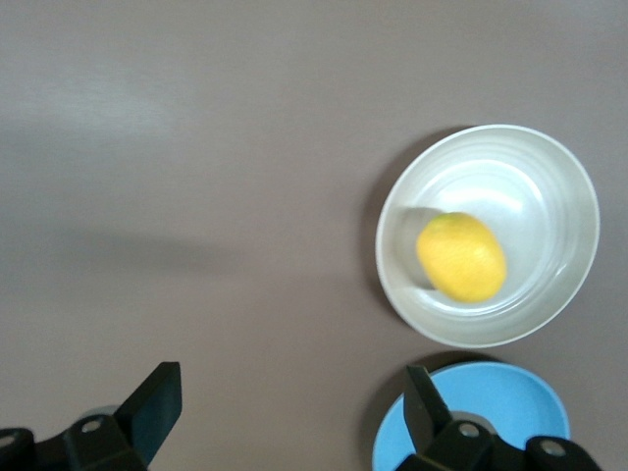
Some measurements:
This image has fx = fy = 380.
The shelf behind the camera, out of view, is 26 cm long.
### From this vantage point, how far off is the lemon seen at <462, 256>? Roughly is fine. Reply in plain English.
The camera is 29 cm from the lemon seen at <462, 256>.

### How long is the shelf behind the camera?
The shelf is 26 cm long.

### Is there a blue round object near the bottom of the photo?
Yes, there is.

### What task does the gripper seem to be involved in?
Handling tableware and fruit

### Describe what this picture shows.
A black gripper is seen from above a plain greyish surface, with a yellow lemon in a white bowl and a blue round dish below it.

